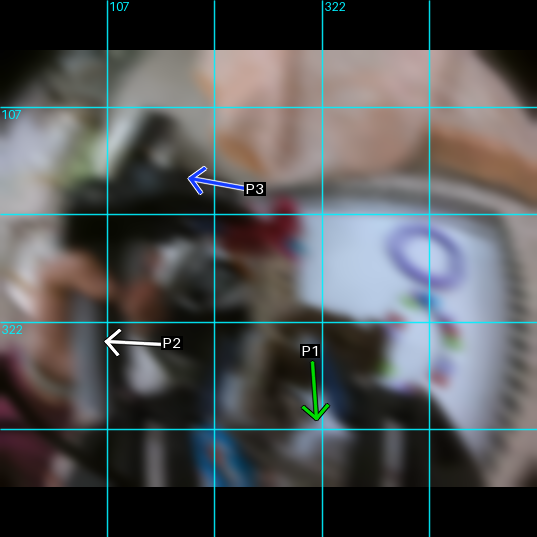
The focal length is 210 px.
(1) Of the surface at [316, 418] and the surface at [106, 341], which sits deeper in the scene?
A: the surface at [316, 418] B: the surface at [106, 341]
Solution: A
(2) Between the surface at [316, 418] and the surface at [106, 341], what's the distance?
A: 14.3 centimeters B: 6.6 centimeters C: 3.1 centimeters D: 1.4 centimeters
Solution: A
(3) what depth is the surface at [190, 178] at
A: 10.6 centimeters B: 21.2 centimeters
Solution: A
